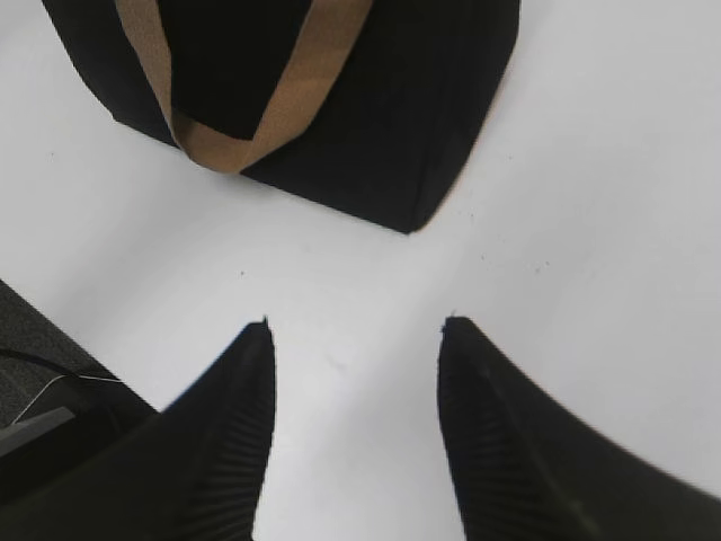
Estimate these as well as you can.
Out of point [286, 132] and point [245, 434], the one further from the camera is point [286, 132].
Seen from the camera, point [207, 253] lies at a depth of 37 cm.
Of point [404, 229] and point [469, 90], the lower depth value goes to point [469, 90].
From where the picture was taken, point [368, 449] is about 33 cm away.
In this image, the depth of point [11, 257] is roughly 38 cm.
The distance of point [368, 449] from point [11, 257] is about 27 cm.
